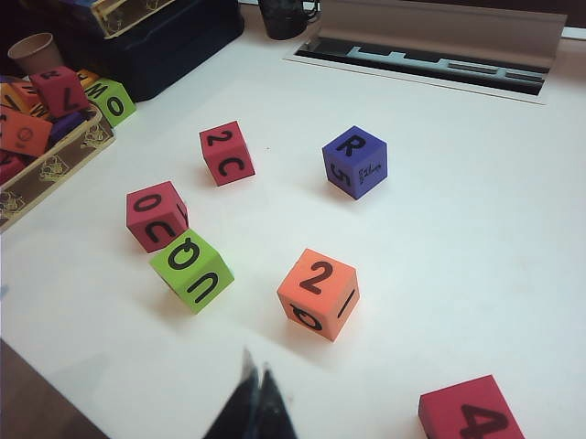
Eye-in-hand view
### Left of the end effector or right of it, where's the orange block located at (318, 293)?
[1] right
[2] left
[1] right

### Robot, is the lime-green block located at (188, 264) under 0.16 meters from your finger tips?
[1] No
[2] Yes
[1] No

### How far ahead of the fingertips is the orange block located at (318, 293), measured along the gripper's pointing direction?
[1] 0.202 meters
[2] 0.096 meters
[1] 0.202 meters

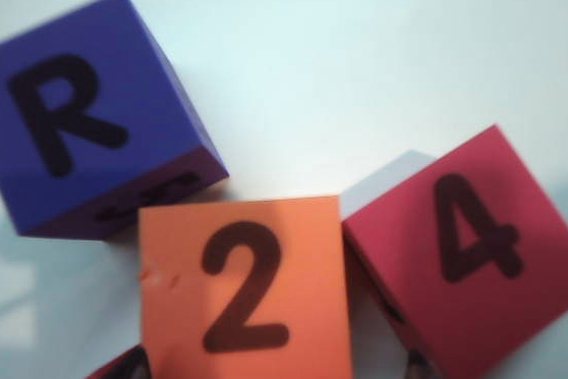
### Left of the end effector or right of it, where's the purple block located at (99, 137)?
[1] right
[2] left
[2] left

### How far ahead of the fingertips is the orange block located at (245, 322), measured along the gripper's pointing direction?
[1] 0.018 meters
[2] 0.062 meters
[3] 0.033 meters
[1] 0.018 meters

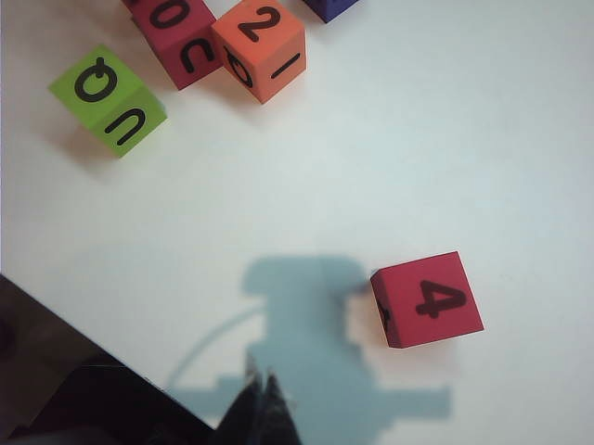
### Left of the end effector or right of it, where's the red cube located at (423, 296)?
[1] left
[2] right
[2] right

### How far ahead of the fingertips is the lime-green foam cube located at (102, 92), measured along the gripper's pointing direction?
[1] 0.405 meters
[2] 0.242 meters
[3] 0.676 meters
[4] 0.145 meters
[2] 0.242 meters

